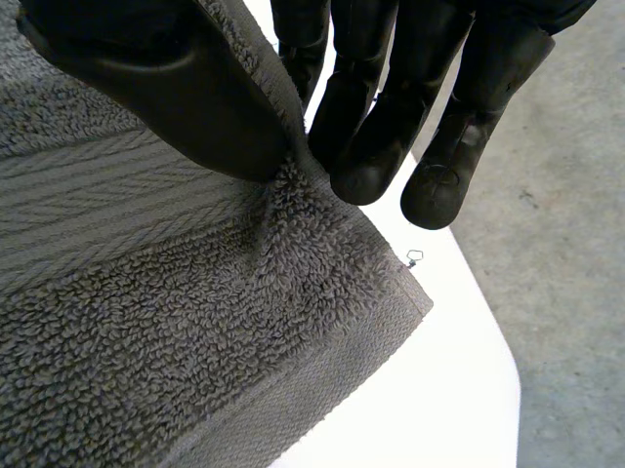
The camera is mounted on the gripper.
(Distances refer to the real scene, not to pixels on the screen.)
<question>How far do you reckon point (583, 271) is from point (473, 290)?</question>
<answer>134 millimeters</answer>
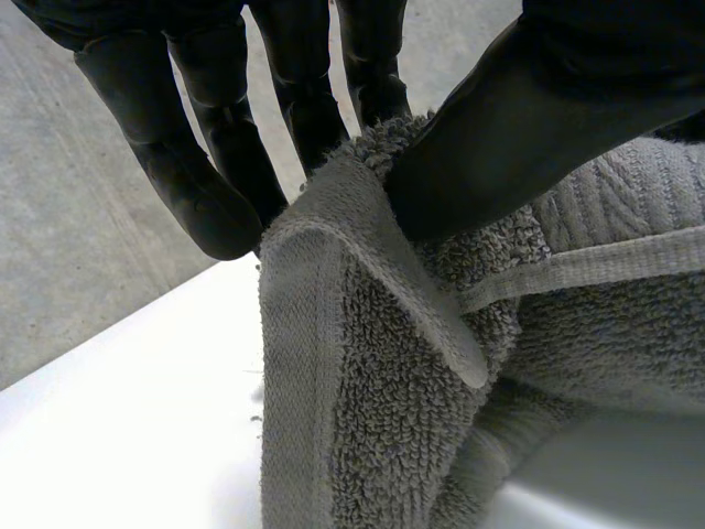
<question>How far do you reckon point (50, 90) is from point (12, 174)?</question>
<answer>113 millimeters</answer>
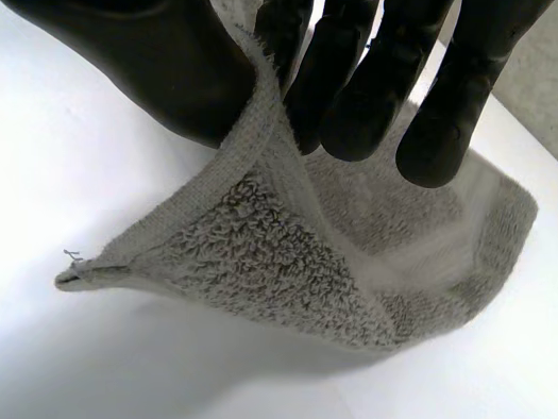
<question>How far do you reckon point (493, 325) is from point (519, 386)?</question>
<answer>38 millimeters</answer>
